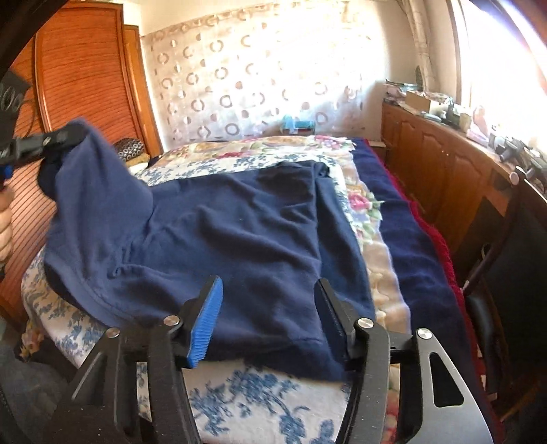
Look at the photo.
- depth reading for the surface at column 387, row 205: 69cm
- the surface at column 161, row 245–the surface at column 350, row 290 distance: 22cm
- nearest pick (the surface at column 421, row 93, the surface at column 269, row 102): the surface at column 421, row 93
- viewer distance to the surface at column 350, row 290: 17cm
